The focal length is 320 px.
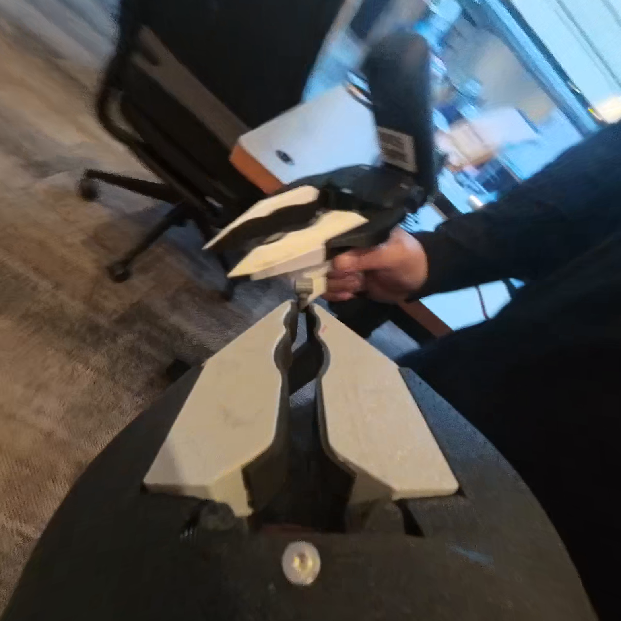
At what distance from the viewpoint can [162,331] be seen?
1.084 m

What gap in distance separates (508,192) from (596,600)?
0.319 meters

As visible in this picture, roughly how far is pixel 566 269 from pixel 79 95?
1.979 meters

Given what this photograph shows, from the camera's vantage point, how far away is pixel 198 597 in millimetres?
42

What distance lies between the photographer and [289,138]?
0.603m

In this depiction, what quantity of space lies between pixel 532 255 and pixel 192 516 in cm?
35.2

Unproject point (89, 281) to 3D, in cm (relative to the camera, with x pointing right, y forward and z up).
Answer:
(-70.6, 102.8, 8.2)

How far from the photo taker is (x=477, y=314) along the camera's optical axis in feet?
2.264

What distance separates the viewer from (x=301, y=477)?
0.968 feet

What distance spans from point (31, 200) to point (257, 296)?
0.833 m

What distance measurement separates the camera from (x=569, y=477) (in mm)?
187

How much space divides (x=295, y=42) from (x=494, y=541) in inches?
34.02

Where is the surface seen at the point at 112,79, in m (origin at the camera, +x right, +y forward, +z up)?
(-0.521, 0.896, 0.595)

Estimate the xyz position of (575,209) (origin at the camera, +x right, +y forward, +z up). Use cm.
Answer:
(22.7, 29.3, 8.4)

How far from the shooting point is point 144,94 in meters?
0.917

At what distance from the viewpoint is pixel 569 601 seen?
46 millimetres

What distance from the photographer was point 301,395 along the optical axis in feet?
4.064

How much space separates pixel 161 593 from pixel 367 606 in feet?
0.096
